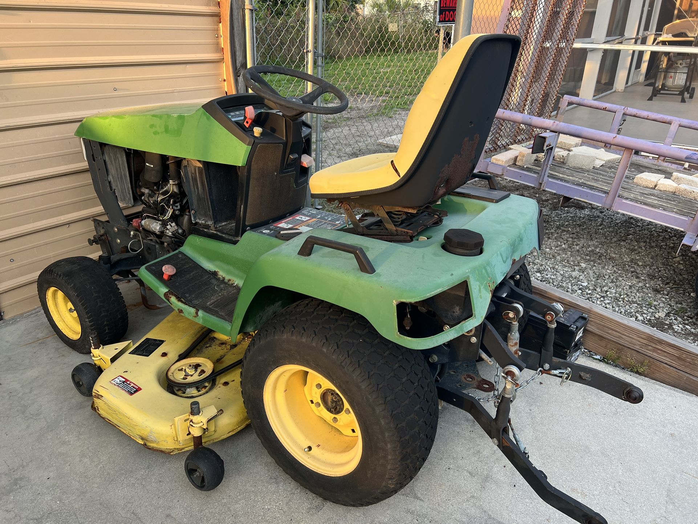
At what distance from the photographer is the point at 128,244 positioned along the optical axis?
3.16 m

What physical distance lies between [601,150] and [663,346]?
285 centimetres

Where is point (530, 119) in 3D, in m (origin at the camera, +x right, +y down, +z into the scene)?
(1.50, -1.18, 4.19)

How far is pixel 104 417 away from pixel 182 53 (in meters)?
2.72

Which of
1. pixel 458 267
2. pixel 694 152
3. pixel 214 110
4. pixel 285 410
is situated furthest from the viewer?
pixel 694 152

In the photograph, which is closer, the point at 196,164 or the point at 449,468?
the point at 449,468

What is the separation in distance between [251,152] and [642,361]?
238 cm

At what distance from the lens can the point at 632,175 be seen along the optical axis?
4.61 m

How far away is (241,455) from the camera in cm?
221

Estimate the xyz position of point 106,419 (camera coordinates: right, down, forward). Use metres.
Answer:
(-1.07, 0.70, 2.24)

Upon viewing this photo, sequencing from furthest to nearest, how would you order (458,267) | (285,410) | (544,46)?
(544,46), (285,410), (458,267)

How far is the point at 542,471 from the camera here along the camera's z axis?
2154 millimetres

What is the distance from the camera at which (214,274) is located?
2.67m

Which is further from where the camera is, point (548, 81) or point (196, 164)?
point (548, 81)

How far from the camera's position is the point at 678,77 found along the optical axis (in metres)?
10.1

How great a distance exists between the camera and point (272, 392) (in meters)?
1.99

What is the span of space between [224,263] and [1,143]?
64.7 inches

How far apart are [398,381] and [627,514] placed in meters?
1.14

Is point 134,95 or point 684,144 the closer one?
point 134,95

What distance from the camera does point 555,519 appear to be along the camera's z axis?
1.96 meters

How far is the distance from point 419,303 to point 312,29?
2.89 metres

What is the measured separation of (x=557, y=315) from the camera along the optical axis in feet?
6.82

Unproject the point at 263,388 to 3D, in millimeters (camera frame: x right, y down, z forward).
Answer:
(-330, 489, 1968)
